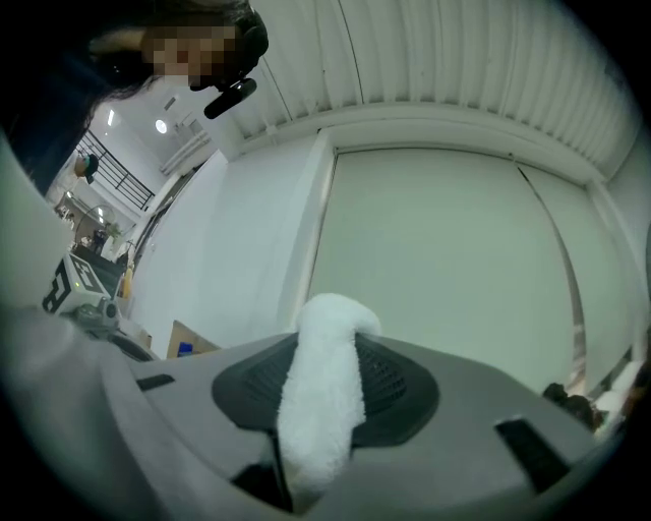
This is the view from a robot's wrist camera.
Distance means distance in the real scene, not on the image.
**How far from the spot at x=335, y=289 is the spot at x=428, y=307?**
Roughly 406 millimetres in a straight line.

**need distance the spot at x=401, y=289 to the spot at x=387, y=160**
About 974 millimetres, straight-line.

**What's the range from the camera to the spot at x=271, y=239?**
The camera is 698 millimetres from the spot at x=271, y=239.

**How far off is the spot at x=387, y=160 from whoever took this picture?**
That's 1003 millimetres.

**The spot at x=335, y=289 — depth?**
669 millimetres or so.

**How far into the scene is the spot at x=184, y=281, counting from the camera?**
Around 757 millimetres.

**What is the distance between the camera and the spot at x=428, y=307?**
544 millimetres, roughly.

